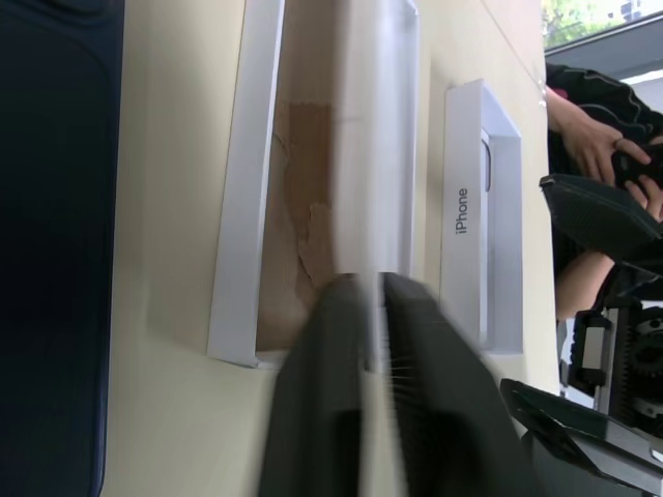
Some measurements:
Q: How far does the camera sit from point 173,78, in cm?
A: 12.0
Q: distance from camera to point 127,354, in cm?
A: 10.8
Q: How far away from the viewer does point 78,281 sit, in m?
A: 0.095
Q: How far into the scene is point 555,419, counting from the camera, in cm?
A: 12.1
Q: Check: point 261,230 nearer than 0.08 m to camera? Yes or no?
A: No
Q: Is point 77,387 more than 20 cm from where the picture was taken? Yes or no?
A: No
